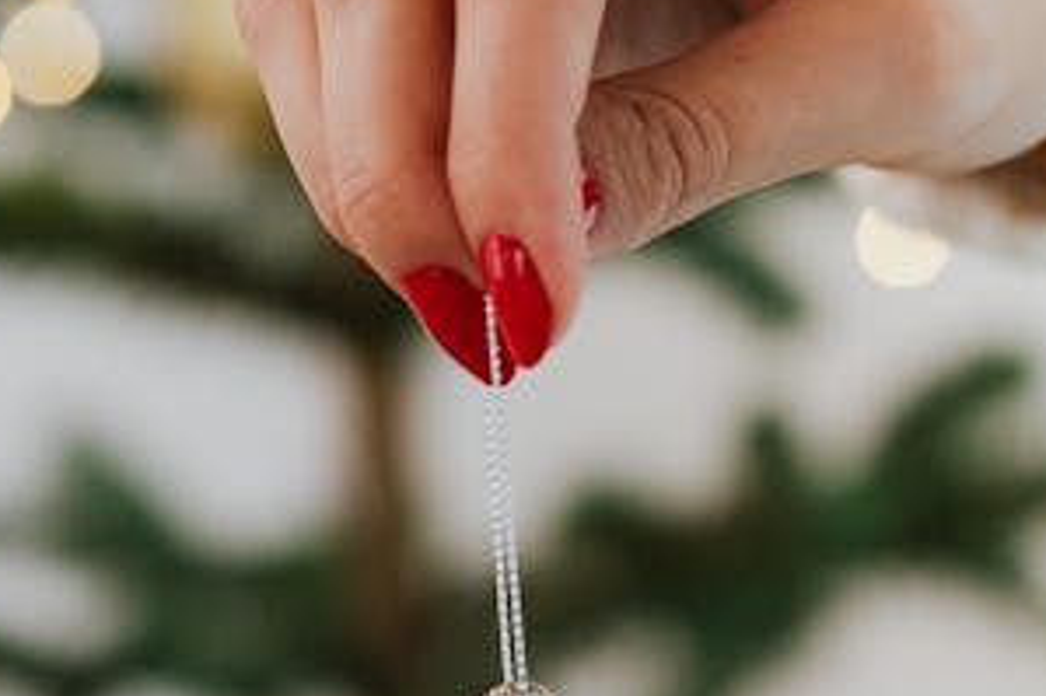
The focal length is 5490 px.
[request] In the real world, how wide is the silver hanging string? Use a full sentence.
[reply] The width across the silver hanging string works out to 0.2 cm.
